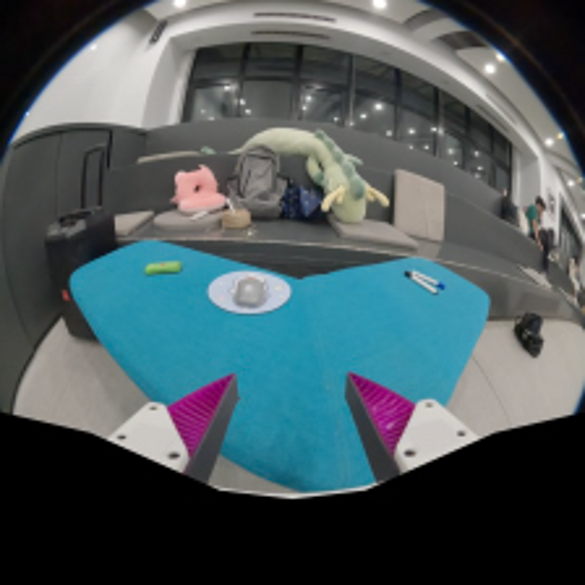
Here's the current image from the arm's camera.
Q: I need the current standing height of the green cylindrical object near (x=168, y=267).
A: 25 mm
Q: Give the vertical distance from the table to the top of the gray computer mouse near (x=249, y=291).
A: 42 mm
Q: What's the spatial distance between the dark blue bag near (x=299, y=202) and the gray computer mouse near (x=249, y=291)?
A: 931 mm
